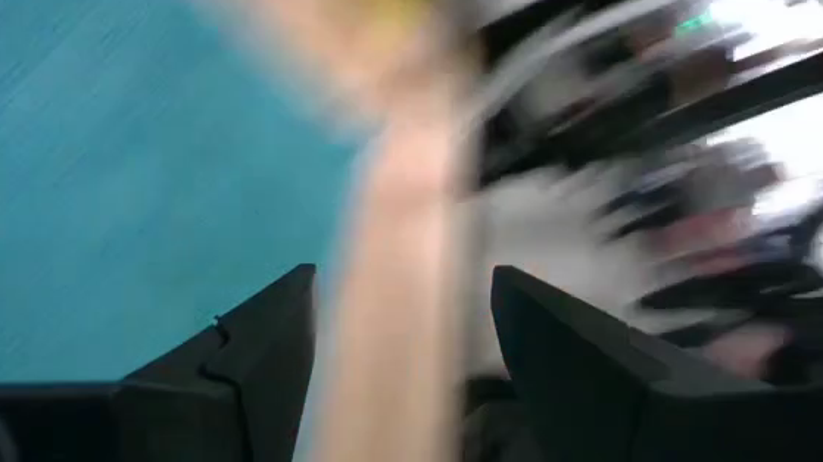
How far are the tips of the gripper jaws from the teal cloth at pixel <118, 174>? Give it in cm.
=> ~12.5 centimeters
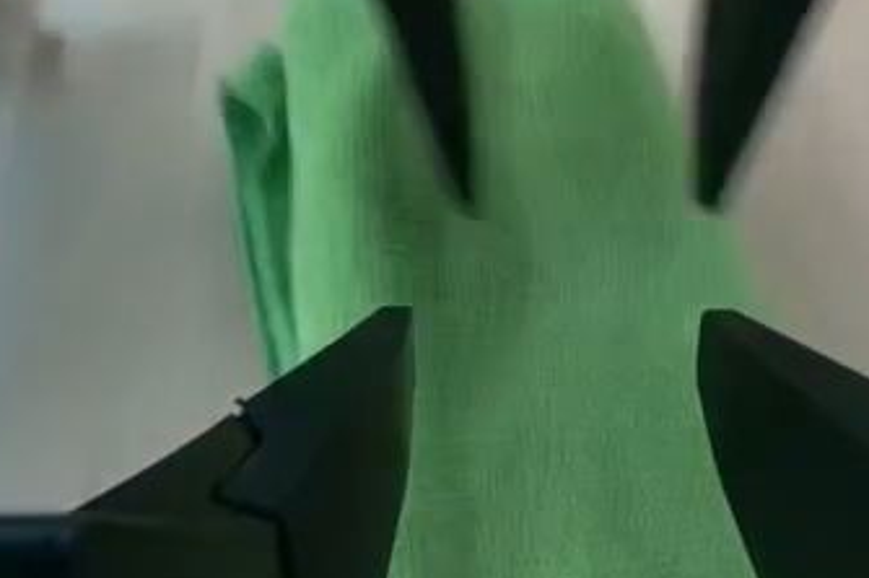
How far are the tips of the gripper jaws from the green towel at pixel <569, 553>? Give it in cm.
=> ~5.7 centimeters
